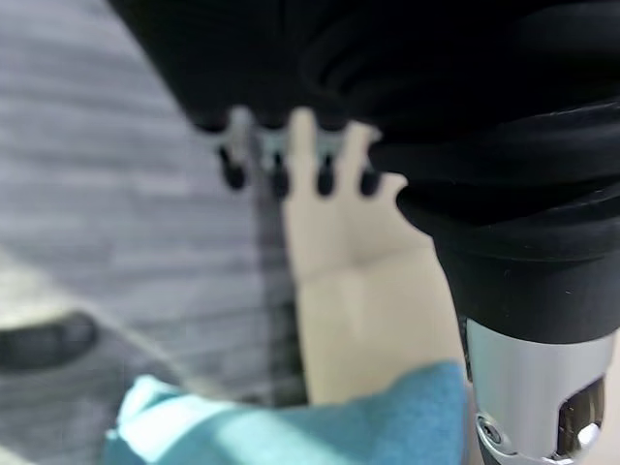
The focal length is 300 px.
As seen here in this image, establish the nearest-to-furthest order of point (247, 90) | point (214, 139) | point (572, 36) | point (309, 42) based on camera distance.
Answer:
point (572, 36) → point (309, 42) → point (247, 90) → point (214, 139)

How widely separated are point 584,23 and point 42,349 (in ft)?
1.877

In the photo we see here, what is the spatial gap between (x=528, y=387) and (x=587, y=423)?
0.122 feet

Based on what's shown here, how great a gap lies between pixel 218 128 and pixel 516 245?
9.8 centimetres

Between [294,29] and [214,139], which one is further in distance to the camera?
[214,139]

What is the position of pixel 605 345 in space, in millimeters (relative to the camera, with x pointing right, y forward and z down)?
(80, 83, 26)

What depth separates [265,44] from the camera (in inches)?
3.10

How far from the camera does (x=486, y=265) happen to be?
77 mm

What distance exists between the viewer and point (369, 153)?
0.080 m

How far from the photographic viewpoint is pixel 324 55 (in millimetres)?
65

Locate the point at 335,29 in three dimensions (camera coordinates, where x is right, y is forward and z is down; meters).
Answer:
(0.004, 0.059, -0.043)

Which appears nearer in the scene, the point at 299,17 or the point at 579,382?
the point at 299,17

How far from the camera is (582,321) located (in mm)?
75

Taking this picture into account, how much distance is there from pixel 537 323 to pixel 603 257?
2.2 cm

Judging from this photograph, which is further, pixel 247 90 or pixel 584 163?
pixel 247 90

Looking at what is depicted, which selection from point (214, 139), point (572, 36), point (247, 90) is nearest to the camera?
point (572, 36)

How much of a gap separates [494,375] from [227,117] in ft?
0.386

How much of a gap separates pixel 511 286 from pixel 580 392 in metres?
0.044

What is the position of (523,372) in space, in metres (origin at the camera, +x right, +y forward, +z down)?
(0.058, 0.086, 0.035)

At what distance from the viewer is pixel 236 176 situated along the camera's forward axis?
163 millimetres

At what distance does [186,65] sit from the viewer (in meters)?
0.079

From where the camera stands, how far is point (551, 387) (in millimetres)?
85

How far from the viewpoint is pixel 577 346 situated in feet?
0.257
